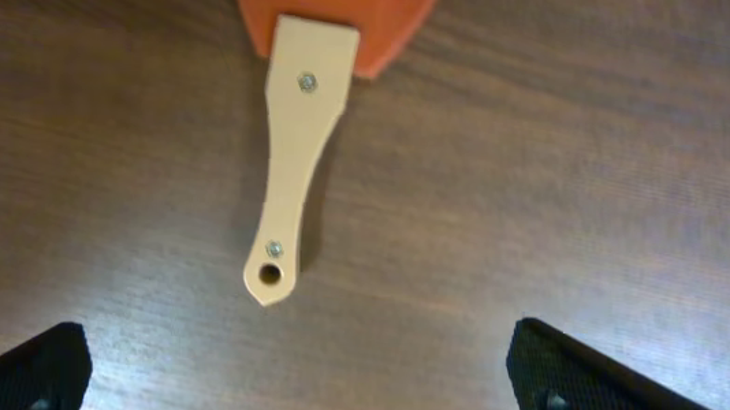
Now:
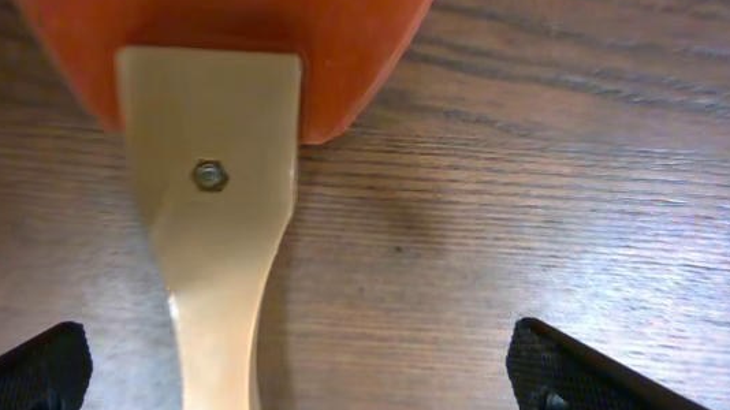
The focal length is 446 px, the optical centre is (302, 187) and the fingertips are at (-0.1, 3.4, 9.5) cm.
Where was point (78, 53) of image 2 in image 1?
[259, 16]
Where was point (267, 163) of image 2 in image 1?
[336, 79]
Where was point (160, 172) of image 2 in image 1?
[284, 77]
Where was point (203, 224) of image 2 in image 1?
[299, 107]
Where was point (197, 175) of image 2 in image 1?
[302, 81]
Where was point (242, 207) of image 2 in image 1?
[320, 101]
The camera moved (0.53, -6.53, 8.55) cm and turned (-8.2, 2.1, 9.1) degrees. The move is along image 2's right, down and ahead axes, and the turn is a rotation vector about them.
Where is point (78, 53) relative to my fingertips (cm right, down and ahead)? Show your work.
Match in image 1: (259, 16)
Lens distortion: small
With the camera's turn undone = (259, 16) rotated by (8.2, -2.1, -9.1) degrees = (205, -52)
Shift in x = 205 - 78 = 127 px
Pixels from centre = 205 - 302 = -97 px
Depth = (focal length * move right - pixels from centre * move ahead) / shift = (446 * 0.53 - (-97) * 8.55) / 127 = (236.38 - (-829.35)) / 127 = 1065.73 / 127 = 8.4 cm
Right of the camera = (x - centre x) * depth / focal length = (78 - 302) * 8.4 / 446 = -4.2 cm
Down from the camera = (y - centre y) * depth / focal length = (53 - 187) * 8.4 / 446 = -2.5 cm
From the fingertips = (right, down, depth) - fingertips = (-4.2, -2.5, 8.4) - (-0.1, 3.4, 9.5) = (-4.1, -5.9, -1.1) cm
Between the fingers? no
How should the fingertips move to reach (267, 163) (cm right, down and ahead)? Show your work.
Match in image 1: (336, 79)
Lens distortion: small
With the camera's turn undone = (336, 79) rotated by (8.2, -2.1, -9.1) degrees = (297, 6)
Shift in y = 6 - 163 = -157 px
Pixels from centre = 6 - 187 = -181 px
Depth = (focal length * move down - pixels from centre * move ahead) / shift = (446 * (-6.53) - (-181) * 8.55) / (-157) = (-2912.38 - (-1547.55)) / (-157) = -1364.83 / (-157) = 8.7 cm
Right of the camera = (x - centre x) * depth / focal length = (267 - 302) * 8.7 / 446 = -0.7 cm
Down from the camera = (y - centre y) * depth / focal length = (163 - 187) * 8.7 / 446 = -0.5 cm
From the fingertips = (right, down, depth) - fingertips = (-0.7, -0.5, 8.7) - (-0.1, 3.4, 9.5) = (-0.6, -3.9, -0.8) cm
Between the fingers? no
